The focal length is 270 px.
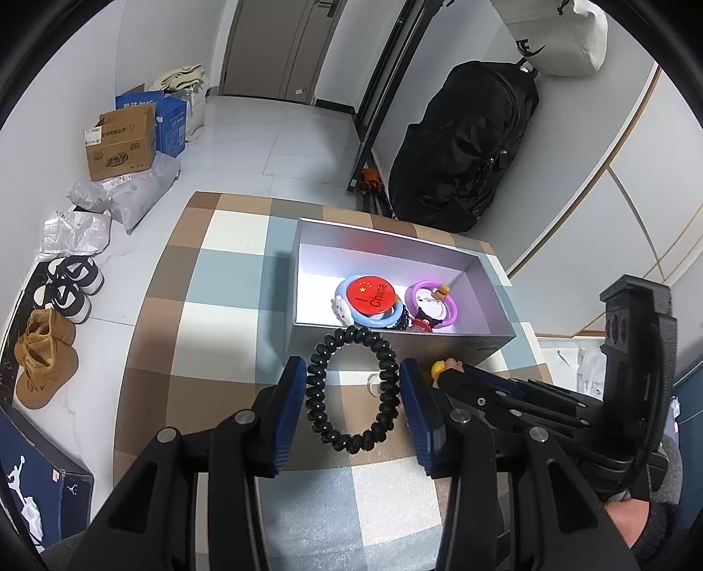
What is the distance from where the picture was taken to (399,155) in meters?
0.63

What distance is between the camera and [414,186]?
1.784 ft

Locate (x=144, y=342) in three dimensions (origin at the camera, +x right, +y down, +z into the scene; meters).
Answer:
(-0.157, 0.033, 0.161)

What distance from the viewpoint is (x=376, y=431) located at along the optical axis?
0.354 feet

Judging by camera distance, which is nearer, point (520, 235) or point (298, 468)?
point (298, 468)

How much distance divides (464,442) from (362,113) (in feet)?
7.67

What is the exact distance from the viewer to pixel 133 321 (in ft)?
1.78

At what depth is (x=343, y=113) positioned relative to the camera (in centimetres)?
201.7

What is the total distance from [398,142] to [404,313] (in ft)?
3.55

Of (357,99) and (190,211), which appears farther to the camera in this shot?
(357,99)

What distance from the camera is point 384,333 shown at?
16.3cm

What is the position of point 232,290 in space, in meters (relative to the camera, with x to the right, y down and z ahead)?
(-0.101, -0.008, 0.216)

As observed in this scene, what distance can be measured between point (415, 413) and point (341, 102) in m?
2.58

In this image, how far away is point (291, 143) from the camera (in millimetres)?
1333

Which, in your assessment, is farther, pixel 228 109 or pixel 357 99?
pixel 357 99

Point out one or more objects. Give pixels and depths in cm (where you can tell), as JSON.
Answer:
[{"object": "black beaded bracelet", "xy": [351, 390]}, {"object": "open grey box", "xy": [492, 303], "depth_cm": 23.0}, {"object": "red badge", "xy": [368, 295], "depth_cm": 23.6}, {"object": "checked table", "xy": [211, 281], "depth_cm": 21.3}, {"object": "blue ring", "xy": [388, 320]}]

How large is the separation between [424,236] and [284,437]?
0.33 metres

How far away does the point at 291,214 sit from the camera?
0.30 metres
